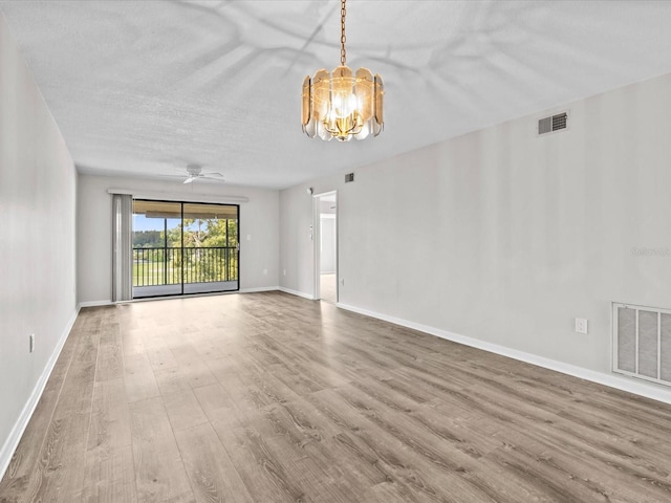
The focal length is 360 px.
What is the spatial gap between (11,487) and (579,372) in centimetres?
379

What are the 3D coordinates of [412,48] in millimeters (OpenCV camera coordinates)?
(479, -1262, 2248)

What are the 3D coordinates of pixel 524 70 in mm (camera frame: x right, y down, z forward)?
(1337, -1278, 2553)

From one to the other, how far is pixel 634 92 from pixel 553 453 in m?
2.67

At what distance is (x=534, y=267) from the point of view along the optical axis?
337 cm

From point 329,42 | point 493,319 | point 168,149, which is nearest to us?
point 329,42

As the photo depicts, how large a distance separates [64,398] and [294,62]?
288cm

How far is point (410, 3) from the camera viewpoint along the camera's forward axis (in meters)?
1.82

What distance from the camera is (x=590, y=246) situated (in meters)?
2.98

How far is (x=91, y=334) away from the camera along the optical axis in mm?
4418

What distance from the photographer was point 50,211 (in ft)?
11.0

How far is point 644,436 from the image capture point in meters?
2.10

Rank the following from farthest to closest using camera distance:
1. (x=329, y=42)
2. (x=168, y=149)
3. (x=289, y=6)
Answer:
(x=168, y=149), (x=329, y=42), (x=289, y=6)

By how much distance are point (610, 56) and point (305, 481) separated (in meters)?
3.11

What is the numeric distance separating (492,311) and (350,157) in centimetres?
276

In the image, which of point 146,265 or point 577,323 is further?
point 146,265

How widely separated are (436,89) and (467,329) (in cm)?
253

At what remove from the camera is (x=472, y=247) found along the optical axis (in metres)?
3.95

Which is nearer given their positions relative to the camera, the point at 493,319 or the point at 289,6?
the point at 289,6

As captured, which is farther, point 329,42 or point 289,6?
point 329,42

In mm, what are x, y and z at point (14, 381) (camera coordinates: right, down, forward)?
(-1829, 743, 2057)

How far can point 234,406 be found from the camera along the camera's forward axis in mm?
2492

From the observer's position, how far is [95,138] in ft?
13.7
